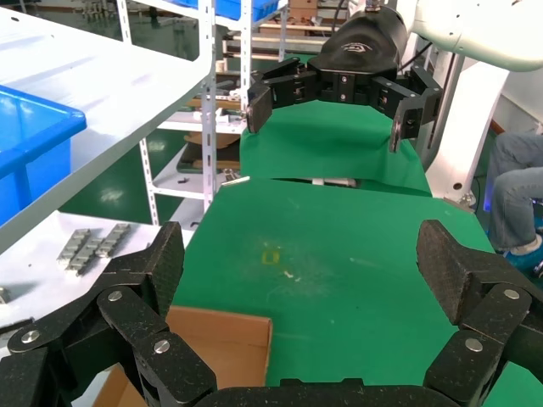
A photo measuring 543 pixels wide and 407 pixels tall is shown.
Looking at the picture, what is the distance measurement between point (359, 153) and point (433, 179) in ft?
2.49

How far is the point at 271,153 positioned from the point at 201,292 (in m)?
0.89

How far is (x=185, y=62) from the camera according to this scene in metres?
0.69

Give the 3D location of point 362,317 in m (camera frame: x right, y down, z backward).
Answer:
(0.146, 0.183, -0.587)

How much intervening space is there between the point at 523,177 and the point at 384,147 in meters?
0.78

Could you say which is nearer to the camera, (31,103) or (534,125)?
(31,103)

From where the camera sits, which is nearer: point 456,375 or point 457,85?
point 456,375

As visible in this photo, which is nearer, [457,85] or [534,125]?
[457,85]

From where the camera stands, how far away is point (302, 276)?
0.65m

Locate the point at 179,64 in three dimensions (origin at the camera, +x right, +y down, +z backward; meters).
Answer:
(-0.169, -0.255, -0.681)

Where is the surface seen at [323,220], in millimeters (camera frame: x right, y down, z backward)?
(113, 36, -803)

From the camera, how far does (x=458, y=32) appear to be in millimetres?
516

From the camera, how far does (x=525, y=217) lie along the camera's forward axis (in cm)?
170.1

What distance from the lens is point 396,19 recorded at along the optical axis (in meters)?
0.39

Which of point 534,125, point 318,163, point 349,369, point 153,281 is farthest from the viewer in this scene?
point 534,125

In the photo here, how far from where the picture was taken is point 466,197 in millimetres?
1961

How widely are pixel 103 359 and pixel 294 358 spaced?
1.509 ft

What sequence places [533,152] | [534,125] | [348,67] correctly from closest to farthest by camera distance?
1. [348,67]
2. [533,152]
3. [534,125]

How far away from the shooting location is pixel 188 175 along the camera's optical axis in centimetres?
185.4

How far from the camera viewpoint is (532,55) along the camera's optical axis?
19.94 inches

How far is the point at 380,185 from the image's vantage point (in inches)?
56.07

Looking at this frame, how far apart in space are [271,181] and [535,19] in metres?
0.60

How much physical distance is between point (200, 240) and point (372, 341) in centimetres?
36.8
